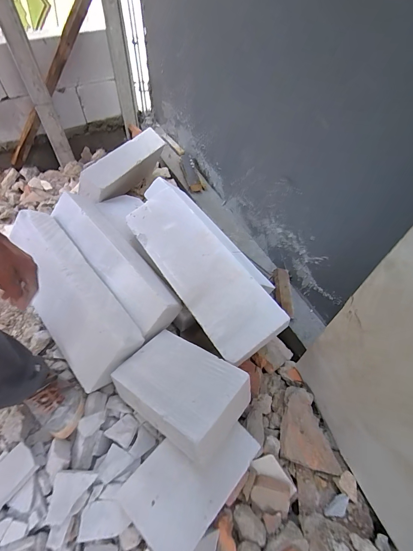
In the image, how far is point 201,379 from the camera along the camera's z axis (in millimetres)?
684

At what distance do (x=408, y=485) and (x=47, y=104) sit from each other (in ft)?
6.095

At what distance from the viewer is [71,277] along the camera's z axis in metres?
0.821

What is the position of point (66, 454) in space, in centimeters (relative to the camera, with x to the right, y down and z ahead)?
(-35.4, 45.3, 71.6)

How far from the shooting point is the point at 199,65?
1.132 m

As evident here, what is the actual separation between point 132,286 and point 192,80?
38.09 inches

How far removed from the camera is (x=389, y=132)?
1.772 feet

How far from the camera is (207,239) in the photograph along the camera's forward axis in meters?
0.884

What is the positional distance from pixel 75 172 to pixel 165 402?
1363 mm

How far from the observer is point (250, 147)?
3.389 feet

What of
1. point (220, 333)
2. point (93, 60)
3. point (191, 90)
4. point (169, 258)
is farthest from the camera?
point (93, 60)

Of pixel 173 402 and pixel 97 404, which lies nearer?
pixel 173 402

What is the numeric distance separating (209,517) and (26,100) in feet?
5.743

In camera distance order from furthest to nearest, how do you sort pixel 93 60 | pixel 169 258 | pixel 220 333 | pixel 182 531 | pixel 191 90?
pixel 93 60 > pixel 191 90 > pixel 169 258 > pixel 220 333 > pixel 182 531

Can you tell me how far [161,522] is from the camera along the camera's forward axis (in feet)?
1.904

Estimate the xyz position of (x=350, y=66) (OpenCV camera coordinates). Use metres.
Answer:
(0.234, -0.340, 0.460)

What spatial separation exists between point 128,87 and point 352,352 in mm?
1697

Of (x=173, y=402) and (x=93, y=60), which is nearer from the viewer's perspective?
(x=173, y=402)

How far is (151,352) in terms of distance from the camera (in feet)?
2.570

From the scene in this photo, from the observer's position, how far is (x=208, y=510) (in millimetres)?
609

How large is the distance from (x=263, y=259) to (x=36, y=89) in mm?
1265

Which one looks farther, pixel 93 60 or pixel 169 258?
pixel 93 60

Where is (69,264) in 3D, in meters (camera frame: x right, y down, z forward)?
(-0.419, -0.034, 0.865)
